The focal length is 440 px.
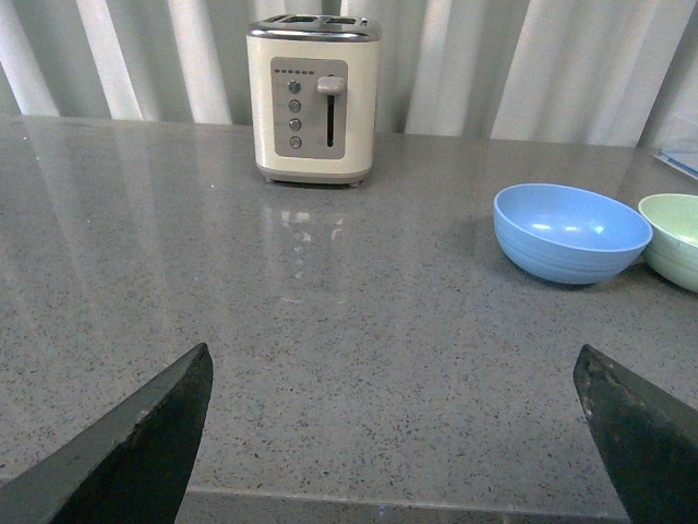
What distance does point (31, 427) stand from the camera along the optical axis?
9.86 inches

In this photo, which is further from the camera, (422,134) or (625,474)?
(422,134)

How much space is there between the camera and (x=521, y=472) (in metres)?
0.238

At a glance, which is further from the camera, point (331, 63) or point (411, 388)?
point (331, 63)

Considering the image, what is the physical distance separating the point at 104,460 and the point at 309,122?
479 mm

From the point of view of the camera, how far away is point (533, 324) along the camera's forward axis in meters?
0.345

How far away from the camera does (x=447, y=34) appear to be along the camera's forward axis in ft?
2.302

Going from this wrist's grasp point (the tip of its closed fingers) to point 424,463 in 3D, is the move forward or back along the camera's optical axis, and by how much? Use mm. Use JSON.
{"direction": "forward", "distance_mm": 139}

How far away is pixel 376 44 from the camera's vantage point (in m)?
0.475

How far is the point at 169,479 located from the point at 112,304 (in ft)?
1.011

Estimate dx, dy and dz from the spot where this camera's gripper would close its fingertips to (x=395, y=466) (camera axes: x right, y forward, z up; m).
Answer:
(0.017, 0.137, -0.088)

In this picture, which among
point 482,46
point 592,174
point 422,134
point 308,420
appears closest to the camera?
point 308,420

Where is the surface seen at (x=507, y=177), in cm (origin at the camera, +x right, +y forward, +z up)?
(22.9, 62.6, 13.1)

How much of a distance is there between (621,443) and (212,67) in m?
0.816

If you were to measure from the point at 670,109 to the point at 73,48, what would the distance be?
1055 mm

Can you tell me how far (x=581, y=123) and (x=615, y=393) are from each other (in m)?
0.839

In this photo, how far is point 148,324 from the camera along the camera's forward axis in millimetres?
328

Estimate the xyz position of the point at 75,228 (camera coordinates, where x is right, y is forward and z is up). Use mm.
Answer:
(-284, 450, 41)

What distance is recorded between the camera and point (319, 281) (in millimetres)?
386

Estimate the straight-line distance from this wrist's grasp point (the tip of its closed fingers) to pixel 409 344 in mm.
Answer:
224

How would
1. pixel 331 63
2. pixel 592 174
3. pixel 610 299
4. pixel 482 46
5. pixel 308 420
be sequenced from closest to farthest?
pixel 308 420
pixel 610 299
pixel 331 63
pixel 592 174
pixel 482 46

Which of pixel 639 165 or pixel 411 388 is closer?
pixel 411 388

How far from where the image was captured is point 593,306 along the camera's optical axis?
36.9 centimetres

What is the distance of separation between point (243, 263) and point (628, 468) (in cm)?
35.7

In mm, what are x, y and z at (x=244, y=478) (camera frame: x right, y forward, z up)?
(-55, 230, -112)

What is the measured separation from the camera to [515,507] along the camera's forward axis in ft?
0.727

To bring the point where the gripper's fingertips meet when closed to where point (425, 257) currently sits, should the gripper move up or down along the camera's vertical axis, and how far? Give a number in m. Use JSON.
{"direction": "up", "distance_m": 0.033}
